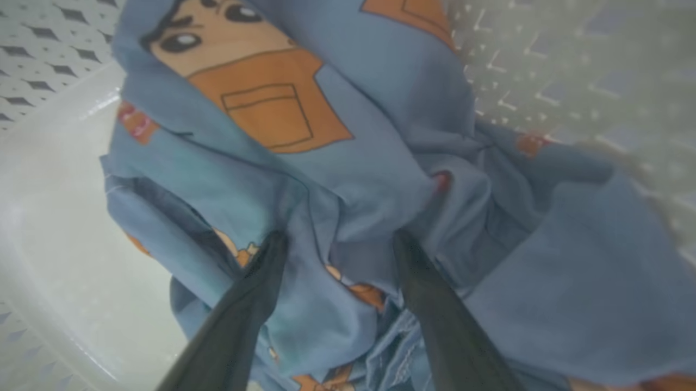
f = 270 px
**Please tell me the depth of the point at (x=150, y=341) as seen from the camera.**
15.5 centimeters

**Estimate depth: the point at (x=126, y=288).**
14.5 centimeters

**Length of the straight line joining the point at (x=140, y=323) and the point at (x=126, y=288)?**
2.4 centimeters

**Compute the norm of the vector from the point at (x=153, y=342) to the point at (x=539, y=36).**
25.9 centimeters

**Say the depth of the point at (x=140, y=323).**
15.1 centimeters

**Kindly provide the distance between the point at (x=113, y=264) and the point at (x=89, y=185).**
4.5 centimeters

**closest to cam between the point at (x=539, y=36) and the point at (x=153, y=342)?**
the point at (x=539, y=36)

